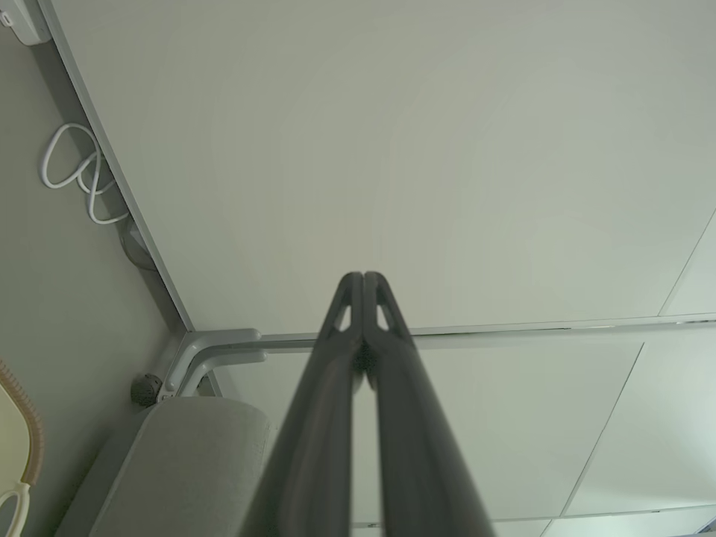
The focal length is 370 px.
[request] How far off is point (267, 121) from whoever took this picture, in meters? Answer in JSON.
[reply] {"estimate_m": 0.633}
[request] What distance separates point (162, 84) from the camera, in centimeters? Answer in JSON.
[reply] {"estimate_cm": 60.0}
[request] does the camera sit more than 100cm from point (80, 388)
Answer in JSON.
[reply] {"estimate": false}
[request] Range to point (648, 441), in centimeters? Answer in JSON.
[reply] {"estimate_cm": 118.3}
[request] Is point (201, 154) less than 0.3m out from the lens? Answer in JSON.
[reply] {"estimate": false}
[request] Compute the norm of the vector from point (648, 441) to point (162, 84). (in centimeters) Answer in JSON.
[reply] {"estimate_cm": 169.1}
